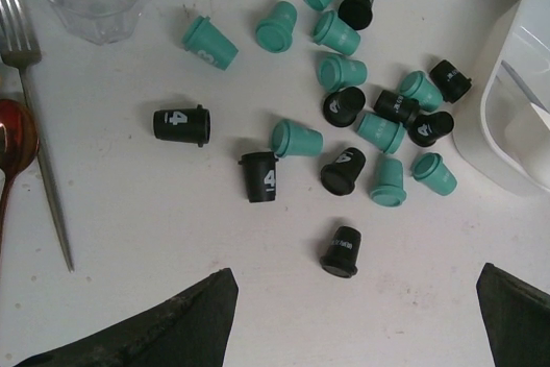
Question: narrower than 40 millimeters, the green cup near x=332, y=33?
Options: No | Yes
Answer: Yes

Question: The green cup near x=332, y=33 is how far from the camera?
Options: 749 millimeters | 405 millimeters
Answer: 405 millimeters

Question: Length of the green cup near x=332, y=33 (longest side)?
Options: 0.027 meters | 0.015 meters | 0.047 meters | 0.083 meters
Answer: 0.047 meters

